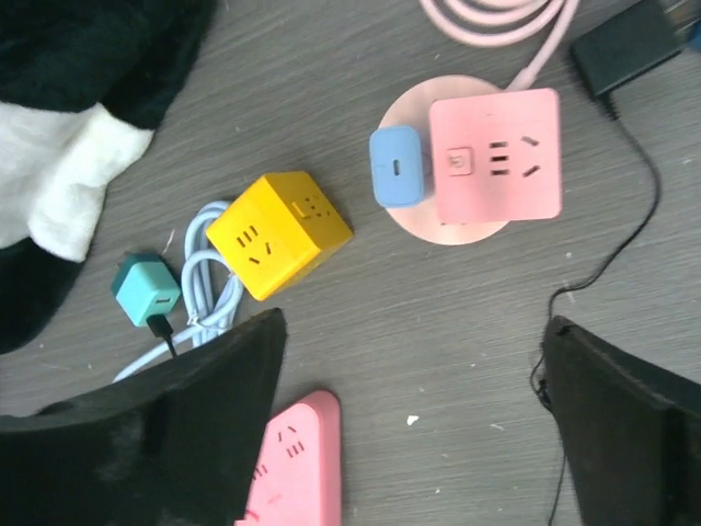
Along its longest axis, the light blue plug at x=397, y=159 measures 4.1 cm.
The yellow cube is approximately 7.7 cm in width.
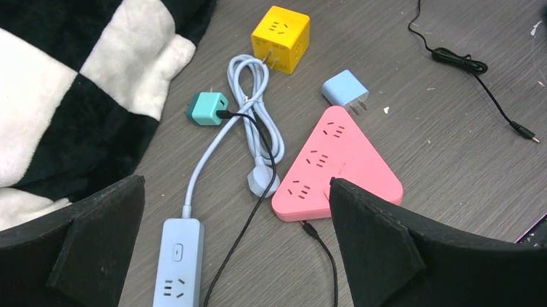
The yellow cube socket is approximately 7.5 cm in width.
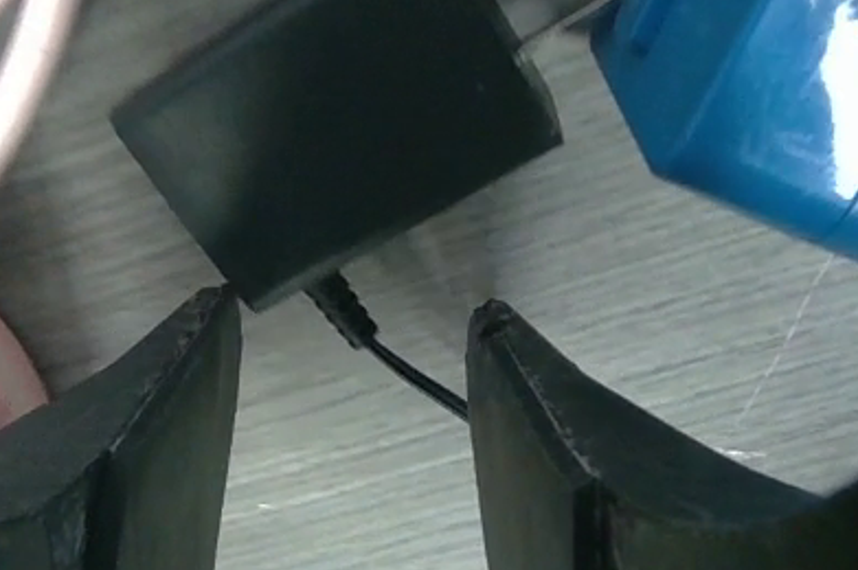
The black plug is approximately 3.2 cm in width.
